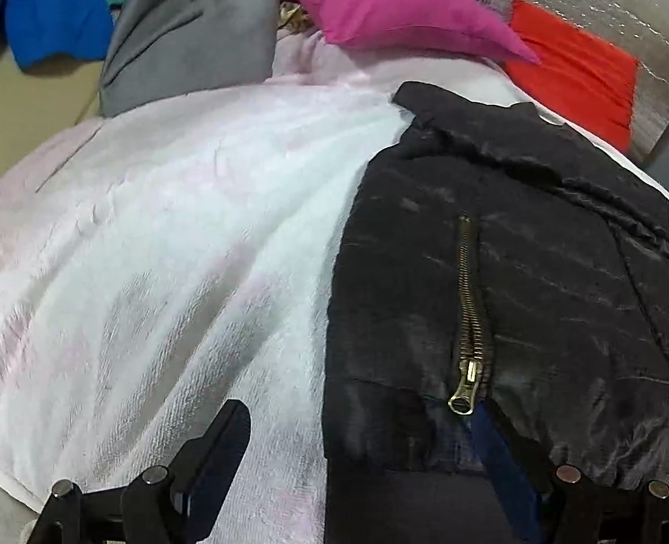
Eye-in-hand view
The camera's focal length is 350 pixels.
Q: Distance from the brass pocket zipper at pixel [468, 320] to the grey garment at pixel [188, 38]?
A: About 20.3 inches
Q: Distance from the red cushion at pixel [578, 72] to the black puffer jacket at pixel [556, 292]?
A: About 32.1 inches
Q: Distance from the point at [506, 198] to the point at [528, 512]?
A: About 9.8 inches
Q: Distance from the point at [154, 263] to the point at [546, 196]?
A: About 12.9 inches
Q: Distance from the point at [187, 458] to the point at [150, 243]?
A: About 7.3 inches
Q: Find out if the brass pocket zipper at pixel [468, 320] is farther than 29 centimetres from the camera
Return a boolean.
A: False
